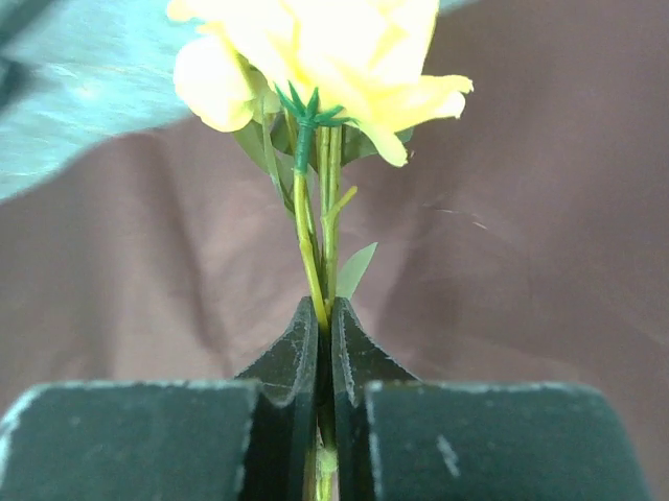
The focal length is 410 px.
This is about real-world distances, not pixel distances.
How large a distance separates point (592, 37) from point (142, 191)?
0.251 metres

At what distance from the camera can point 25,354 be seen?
26.2cm

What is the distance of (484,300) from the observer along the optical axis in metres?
0.201

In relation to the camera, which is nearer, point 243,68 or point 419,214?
point 243,68

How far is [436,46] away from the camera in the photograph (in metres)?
0.208

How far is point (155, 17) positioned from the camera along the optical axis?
24.9 cm

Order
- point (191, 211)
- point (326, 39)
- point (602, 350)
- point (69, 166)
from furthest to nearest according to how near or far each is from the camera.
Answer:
1. point (69, 166)
2. point (191, 211)
3. point (602, 350)
4. point (326, 39)

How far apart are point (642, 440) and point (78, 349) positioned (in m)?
0.307

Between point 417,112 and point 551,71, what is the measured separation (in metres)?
0.131

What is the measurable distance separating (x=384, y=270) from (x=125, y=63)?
206 millimetres

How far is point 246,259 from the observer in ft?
0.751

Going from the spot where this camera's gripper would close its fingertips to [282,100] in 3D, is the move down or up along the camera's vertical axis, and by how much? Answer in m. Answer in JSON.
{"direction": "up", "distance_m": 0.062}

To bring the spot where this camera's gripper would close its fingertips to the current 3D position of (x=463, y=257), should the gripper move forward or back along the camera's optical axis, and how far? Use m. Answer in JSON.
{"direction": "forward", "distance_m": 0.055}

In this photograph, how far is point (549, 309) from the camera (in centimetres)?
19.4

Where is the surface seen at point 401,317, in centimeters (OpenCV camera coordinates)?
(3.5, 3.4, 20.9)

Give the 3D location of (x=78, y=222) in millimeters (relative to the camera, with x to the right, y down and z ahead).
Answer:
(-159, -18, 253)

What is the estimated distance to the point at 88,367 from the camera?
0.818 ft

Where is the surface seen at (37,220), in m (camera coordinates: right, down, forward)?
(-0.193, -0.020, 0.264)

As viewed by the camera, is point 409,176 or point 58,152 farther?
point 58,152

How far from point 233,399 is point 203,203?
21.6cm

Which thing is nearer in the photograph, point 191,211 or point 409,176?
point 409,176

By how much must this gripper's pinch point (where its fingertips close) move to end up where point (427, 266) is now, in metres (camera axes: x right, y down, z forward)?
(0.050, -0.013, 0.058)

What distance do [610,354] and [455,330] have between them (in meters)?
0.070

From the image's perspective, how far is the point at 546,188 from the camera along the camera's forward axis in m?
0.195

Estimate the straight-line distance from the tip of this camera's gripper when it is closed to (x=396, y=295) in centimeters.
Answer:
7.0

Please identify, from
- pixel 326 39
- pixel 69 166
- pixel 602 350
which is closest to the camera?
pixel 326 39

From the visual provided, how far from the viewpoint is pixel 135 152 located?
0.243 m
